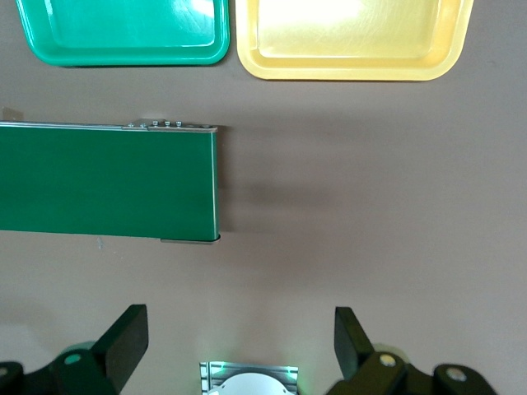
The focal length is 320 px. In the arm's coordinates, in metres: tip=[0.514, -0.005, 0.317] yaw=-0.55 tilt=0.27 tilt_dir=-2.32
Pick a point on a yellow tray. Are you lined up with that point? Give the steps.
Yellow tray: pixel (408, 40)
Spot straight below the gripper: (266, 158)
Gap right in the image ≈ 0.178 m
Gap up in the image ≈ 0.151 m
Image right, in the arm's axes = (cos(yaw), sin(yaw)) = (cos(-0.55), sin(-0.55)) = (0.853, -0.523)
Image up, in the arm's axes = (-sin(yaw), cos(yaw)) = (0.523, 0.853)
Move = gap right × image right + gap up × image up = 0.178 × (0.853, -0.523) + 0.151 × (0.523, 0.853) = (0.231, 0.036) m
Goal = tip + move = (0.514, -0.005) + (0.231, 0.036) = (0.745, 0.031) m
Distance to move = √(0.231² + 0.036²) = 0.234 m
Lined up (within 0.02 m)? 0.234 ≥ 0.02, so no
